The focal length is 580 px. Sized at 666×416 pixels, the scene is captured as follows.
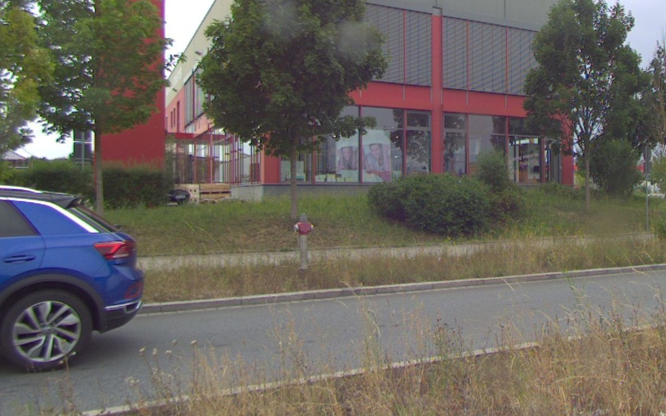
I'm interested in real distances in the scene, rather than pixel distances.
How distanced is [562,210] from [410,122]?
13342 millimetres

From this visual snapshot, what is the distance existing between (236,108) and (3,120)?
8493 millimetres

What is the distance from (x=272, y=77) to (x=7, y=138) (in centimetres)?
731

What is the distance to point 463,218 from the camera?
18633 millimetres

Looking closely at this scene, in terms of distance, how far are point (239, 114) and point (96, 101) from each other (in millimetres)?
3536

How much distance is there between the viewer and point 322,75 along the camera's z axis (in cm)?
1515

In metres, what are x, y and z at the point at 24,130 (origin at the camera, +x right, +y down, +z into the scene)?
(-4.57, -1.12, 9.36)

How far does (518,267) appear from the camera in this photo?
36.3ft

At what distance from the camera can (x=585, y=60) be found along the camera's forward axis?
2156 centimetres

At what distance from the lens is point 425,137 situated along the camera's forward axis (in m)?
27.9

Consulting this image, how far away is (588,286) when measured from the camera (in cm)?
909

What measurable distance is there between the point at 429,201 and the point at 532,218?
5.04 m

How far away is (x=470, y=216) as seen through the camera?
18.3 meters

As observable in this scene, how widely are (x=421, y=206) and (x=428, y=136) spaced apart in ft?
33.8

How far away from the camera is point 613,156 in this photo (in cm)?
2757

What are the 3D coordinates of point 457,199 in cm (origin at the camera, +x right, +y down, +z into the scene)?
(393, -26, 1796)

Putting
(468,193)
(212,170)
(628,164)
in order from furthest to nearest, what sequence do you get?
1. (212,170)
2. (628,164)
3. (468,193)

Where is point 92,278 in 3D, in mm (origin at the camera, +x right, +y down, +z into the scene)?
(-2080, 583, 5448)

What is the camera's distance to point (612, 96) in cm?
2068

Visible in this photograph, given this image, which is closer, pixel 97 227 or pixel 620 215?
pixel 97 227

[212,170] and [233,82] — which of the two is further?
[212,170]

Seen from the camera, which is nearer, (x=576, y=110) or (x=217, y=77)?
(x=217, y=77)

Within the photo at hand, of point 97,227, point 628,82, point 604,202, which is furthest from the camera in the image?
point 604,202
